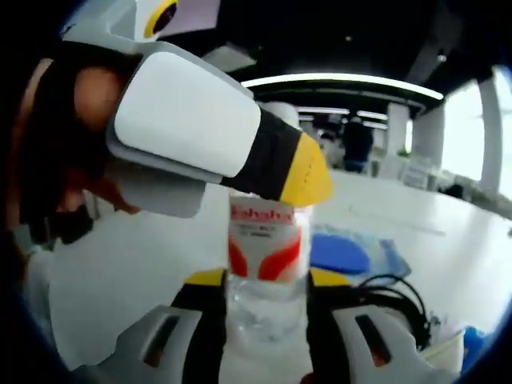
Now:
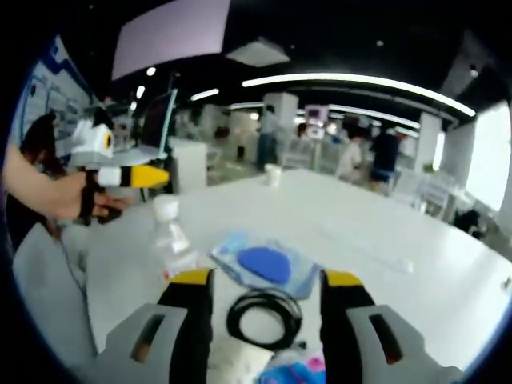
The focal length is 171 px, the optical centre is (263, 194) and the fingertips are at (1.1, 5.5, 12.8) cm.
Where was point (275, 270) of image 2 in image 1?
[352, 257]
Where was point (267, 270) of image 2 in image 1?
[345, 261]
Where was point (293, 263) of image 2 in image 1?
[363, 246]
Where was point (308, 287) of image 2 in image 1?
[400, 262]
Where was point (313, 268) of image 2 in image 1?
[382, 244]
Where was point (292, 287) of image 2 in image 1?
[382, 268]
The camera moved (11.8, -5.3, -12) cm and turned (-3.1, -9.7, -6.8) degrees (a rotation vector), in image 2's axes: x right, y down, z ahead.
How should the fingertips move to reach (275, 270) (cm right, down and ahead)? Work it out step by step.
Match in image 1: (352, 257)
Lens distortion: too large to triangulate
Depth: about 29.8 cm
Right of the camera: about 2.2 cm
Down from the camera: about 14.1 cm
Offset = (right, down, depth) - fingertips = (2.2, 14.1, 29.8) - (1.1, 5.5, 12.8) = (1.1, 8.6, 17.0) cm
Is that point where the fingertips would close? no
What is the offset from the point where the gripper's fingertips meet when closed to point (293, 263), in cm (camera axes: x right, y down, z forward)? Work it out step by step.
Match in image 1: (363, 246)
Lens distortion: too large to triangulate
Depth: about 31.7 cm
Right of the camera: about 5.8 cm
Down from the camera: about 13.7 cm
Offset = (right, down, depth) - fingertips = (5.8, 13.7, 31.7) - (1.1, 5.5, 12.8) = (4.7, 8.2, 18.9) cm
Is that point where the fingertips would close? no
